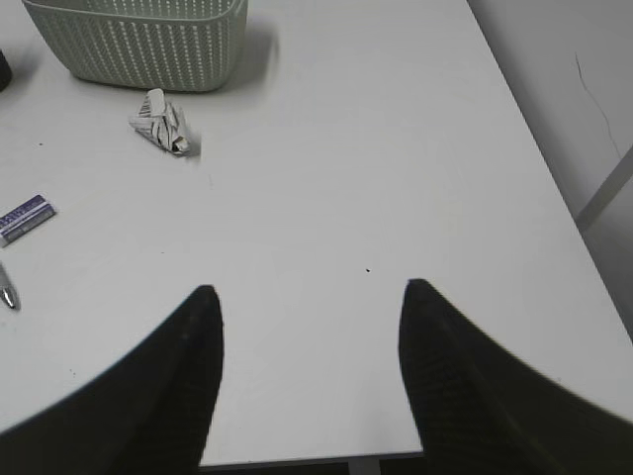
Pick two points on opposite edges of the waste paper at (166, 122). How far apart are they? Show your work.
True size ≈ 4.1 cm
Opposite edges: (150, 140), (180, 109)
Size in pixels = √((180 - 150)² + (140 - 109)²) = 43 px
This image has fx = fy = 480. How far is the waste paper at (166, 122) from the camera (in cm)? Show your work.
Distance from the camera = focal length · true size / size in pixels = 480 · 4.1 / 43 = 45.8 cm
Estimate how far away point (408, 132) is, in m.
0.48
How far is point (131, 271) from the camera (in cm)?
37.4
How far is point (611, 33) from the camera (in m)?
0.45
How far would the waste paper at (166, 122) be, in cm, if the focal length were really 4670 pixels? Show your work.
Distance from the camera = focal length · true size / size in pixels = 4670 · 4.1 / 43 = 445.3 cm
